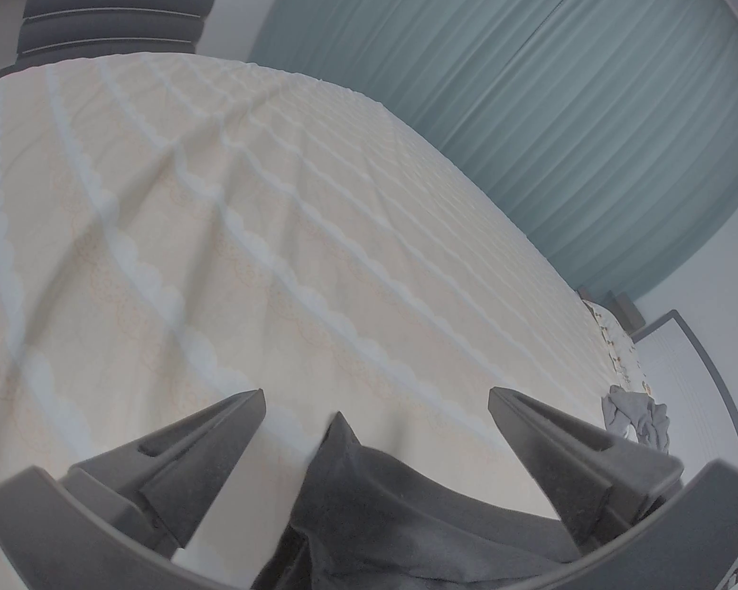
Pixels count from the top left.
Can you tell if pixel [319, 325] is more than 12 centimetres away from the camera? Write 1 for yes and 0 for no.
1
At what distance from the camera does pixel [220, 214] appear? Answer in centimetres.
15.8 centimetres
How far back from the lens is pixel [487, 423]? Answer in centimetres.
19.7 centimetres
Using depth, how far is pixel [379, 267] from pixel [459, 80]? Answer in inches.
56.4 inches
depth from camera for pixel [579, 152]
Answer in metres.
0.934 metres
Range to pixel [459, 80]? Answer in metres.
0.990 metres
